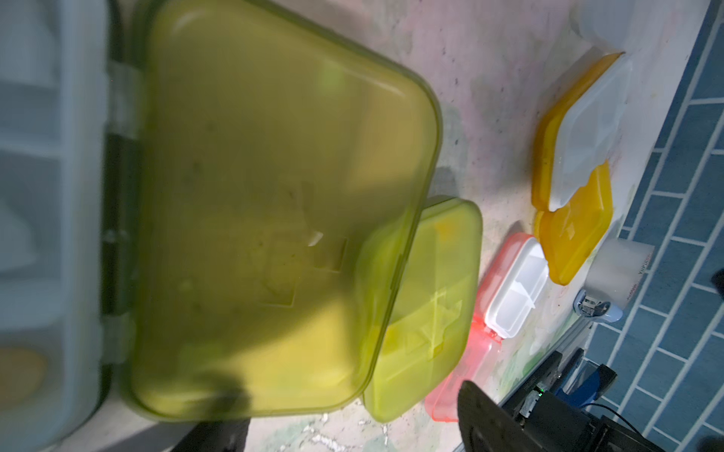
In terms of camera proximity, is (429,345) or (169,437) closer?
(169,437)

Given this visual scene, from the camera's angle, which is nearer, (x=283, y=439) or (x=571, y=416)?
(x=283, y=439)

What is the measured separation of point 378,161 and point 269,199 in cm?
4.0

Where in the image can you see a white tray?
[39, 196]

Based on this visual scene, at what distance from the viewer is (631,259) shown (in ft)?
1.137

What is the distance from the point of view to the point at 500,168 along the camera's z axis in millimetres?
148

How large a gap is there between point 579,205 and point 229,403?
269 millimetres

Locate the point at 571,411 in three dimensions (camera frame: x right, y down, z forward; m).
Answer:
(0.272, 0.198, 0.315)

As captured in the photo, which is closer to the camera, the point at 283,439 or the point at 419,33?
the point at 419,33

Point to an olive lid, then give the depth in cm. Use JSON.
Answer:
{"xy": [274, 156], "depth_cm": 7.5}

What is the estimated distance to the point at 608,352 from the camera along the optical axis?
20.42 inches

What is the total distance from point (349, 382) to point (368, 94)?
0.317ft

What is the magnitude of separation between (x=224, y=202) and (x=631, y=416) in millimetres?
824

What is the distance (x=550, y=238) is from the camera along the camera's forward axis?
0.637 ft

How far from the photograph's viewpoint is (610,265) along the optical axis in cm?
35.5

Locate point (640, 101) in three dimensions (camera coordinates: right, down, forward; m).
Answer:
(0.293, -0.135, 0.260)

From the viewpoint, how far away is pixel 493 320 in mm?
177

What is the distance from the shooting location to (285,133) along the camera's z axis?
74 millimetres

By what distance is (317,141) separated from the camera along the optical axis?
0.079 m
